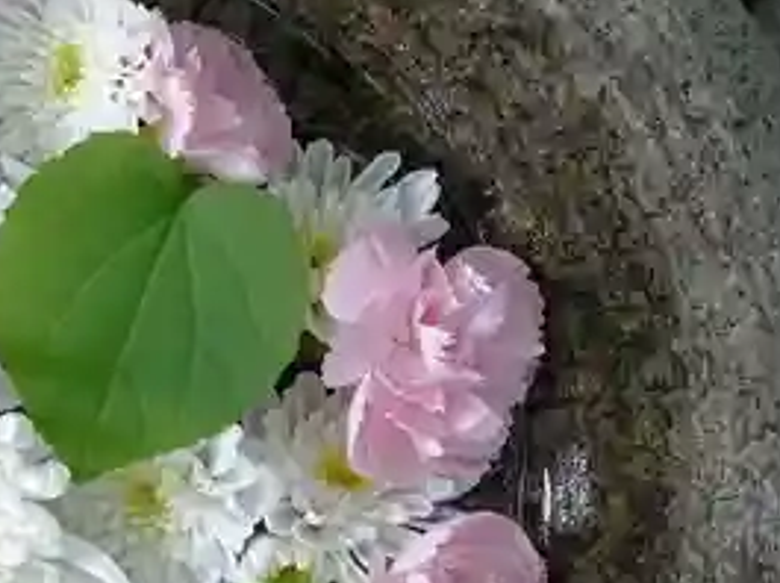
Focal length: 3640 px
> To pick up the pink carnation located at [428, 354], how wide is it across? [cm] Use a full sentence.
To grasp the pink carnation located at [428, 354], the gripper must open about 4.9 centimetres.
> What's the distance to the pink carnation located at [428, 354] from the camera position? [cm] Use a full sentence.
Along the camera's viewing axis, the pink carnation located at [428, 354] is 68.9 centimetres out.
